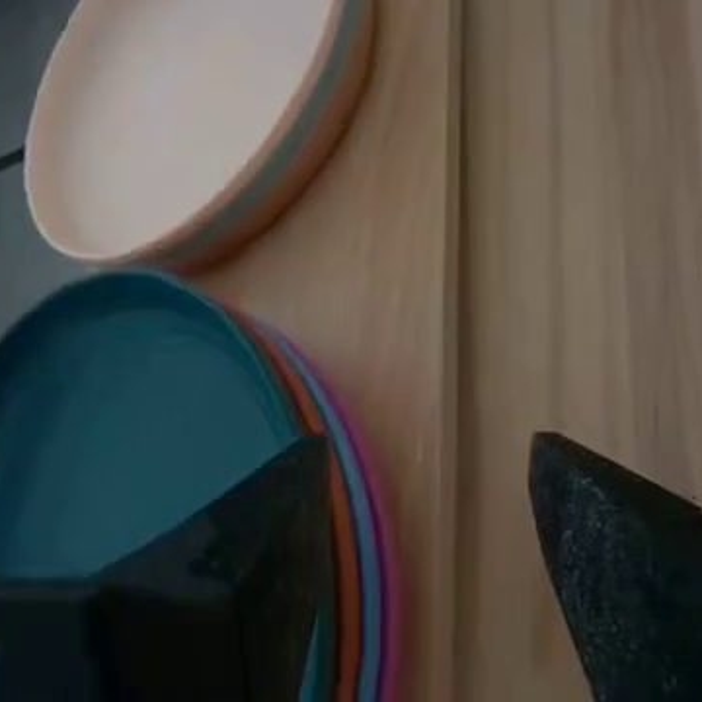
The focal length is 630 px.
If you covered the right half of this photo with your hand, would most of the tan plate at (199, 90) still be visible?

yes

Pushing the blue plate at (121, 412) from its right side in the image, would it travel toward the middle or the edge of the photo?

the edge

To find the blue plate at (121, 412) in a copy of this photo flipped top-to-bottom, should you look on the right or left?

left

If the image centre were the origin and the x-axis pointed left, would the tan plate at (199, 90)'s x value be positive or negative?

positive

